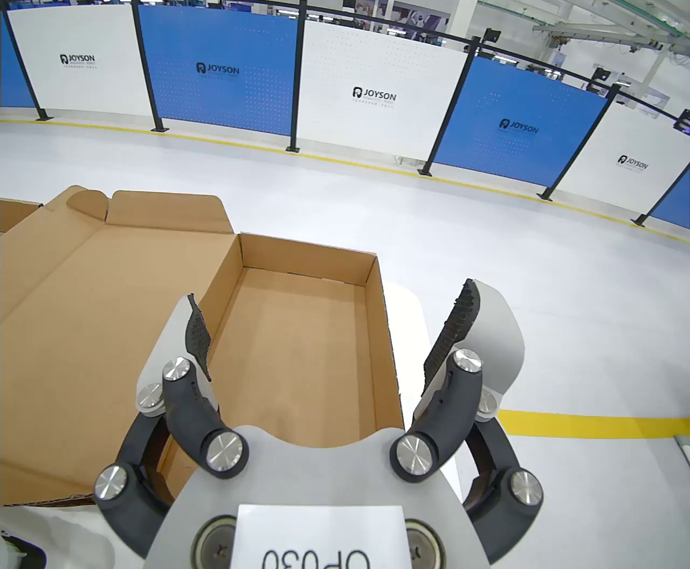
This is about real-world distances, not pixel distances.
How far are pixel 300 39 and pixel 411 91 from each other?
101.7cm

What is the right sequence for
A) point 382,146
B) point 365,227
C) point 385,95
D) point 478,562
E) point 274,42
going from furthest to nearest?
point 382,146, point 385,95, point 274,42, point 365,227, point 478,562

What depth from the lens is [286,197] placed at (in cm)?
195.0

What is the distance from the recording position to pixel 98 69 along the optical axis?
7.084 ft

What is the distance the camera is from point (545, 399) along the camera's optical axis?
1.10m

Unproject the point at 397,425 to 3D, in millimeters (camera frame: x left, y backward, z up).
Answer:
(-64, -234, -130)

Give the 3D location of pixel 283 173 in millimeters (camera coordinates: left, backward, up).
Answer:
(369, -2204, 922)

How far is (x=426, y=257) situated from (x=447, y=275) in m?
0.18

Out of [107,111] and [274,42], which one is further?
[107,111]

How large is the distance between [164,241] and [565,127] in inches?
136.73

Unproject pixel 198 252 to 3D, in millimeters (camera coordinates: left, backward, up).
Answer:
(166, -342, 39)

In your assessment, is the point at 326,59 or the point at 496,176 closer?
the point at 326,59

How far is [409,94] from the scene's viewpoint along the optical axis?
2.23m

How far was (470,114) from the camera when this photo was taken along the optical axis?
2288 mm

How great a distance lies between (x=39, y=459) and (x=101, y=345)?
9.6cm

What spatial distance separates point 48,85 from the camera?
2.23 metres

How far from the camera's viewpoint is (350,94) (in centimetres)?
228.6

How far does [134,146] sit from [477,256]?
2.91 m

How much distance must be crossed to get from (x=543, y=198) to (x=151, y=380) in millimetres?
3790

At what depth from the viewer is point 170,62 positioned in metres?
2.13

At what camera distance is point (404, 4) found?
2625 mm

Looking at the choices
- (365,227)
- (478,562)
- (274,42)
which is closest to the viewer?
(478,562)

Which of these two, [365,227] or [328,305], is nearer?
[328,305]
